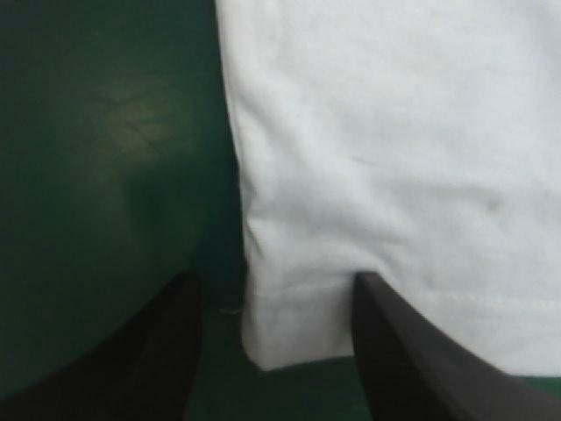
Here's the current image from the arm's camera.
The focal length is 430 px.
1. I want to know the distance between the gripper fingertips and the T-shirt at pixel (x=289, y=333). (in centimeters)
1.1cm
